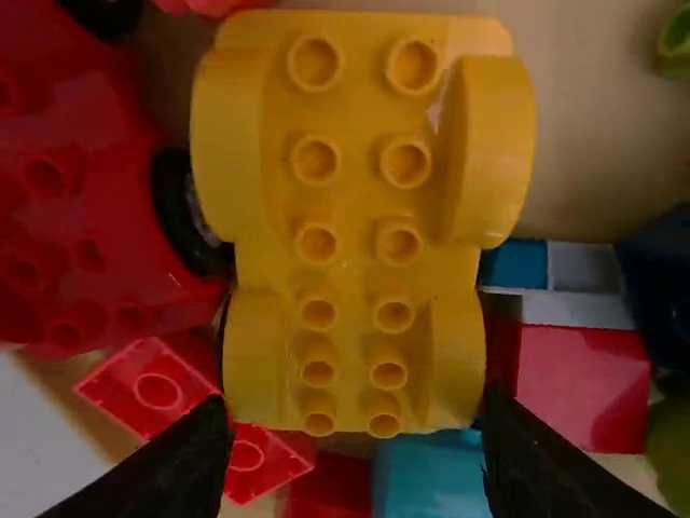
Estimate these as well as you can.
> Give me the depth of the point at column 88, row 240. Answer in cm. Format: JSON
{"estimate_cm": 8.3}
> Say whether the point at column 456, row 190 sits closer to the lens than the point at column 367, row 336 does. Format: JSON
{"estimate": true}
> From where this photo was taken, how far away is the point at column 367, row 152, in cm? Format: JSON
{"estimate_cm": 7.8}
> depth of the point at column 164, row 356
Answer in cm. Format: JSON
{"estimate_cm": 11.3}
